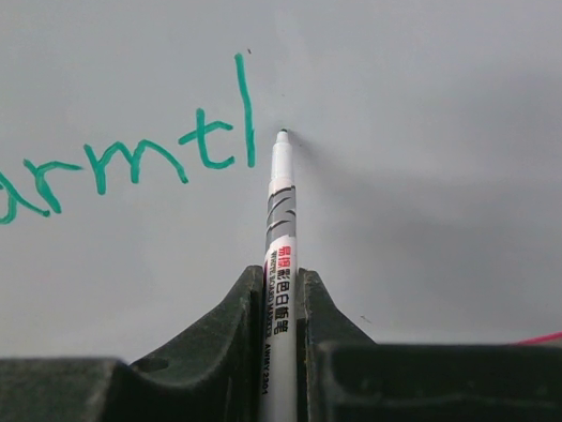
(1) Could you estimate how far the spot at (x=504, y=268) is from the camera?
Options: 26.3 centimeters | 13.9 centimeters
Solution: 26.3 centimeters
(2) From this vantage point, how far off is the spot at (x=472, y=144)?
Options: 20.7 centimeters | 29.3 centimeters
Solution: 20.7 centimeters
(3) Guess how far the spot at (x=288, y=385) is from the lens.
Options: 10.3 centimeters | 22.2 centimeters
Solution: 10.3 centimeters
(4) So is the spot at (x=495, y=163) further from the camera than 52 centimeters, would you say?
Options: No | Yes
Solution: No
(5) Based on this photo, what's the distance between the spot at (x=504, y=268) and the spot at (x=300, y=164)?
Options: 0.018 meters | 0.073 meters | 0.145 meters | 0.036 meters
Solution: 0.145 meters
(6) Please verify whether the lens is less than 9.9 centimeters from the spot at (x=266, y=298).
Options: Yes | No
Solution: No
